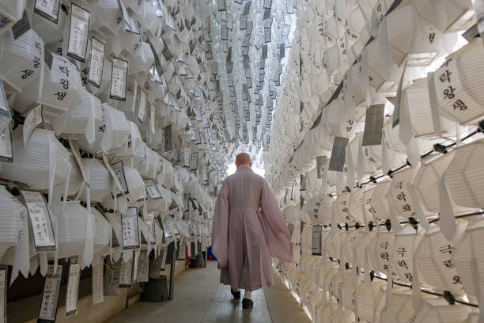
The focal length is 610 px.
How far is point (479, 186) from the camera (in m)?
1.991
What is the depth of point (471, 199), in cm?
201.7
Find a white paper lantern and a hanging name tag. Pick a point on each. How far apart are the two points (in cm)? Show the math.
White paper lantern: pixel (438, 261), depth ≈ 227.6 cm
Hanging name tag: pixel (398, 99), depth ≈ 242.4 cm
Gap in the image plane ≈ 62.5 cm
Depth gap = 242.4 − 227.6 = 14.8 cm
Distance = √(gap in the image plane² + depth gap²) = √(62.5² + 14.8²) = 64.2 cm
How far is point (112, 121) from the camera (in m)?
3.215
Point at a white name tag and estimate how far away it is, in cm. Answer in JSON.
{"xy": [39, 221], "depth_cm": 255.2}
